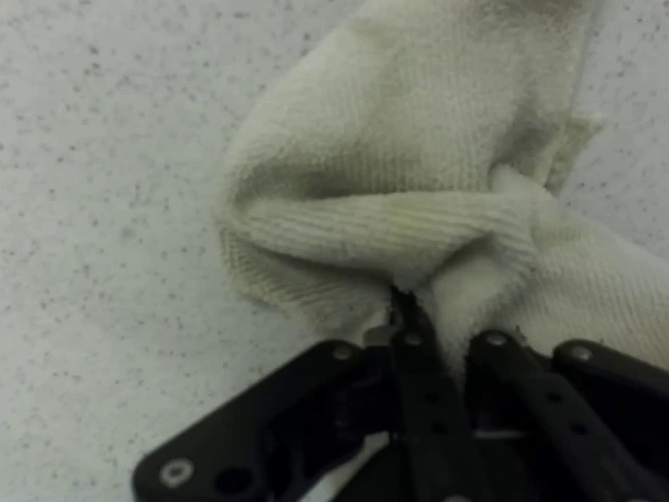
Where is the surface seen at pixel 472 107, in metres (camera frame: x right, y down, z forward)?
(0.038, -0.040, 0.141)

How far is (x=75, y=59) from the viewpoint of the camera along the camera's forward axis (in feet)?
0.444

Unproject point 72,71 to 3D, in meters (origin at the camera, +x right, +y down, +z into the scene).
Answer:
(-0.070, -0.048, 0.137)

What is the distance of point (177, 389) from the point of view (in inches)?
7.11

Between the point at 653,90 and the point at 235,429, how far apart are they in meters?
0.147

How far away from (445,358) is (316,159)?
0.064 m

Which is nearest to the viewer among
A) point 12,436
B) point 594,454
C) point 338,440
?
point 594,454

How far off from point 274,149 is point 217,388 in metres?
0.093

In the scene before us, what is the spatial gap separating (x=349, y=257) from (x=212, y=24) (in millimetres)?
72

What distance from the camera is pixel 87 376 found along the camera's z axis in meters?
0.176

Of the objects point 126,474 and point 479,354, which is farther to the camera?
point 126,474

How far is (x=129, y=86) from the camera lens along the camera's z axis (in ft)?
0.456

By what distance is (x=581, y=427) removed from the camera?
3.53 inches

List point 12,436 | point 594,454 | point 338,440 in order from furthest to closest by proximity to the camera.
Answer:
1. point 12,436
2. point 338,440
3. point 594,454

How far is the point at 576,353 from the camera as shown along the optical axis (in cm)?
12.0

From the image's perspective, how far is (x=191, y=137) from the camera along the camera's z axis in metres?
0.146

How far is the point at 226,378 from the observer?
18.1 cm

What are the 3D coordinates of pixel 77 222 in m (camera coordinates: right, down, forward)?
(-0.078, -0.009, 0.153)

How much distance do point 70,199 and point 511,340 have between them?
13.0 centimetres

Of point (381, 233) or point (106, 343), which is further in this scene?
point (106, 343)

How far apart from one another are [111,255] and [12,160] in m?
0.038

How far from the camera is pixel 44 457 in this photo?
18.9 cm
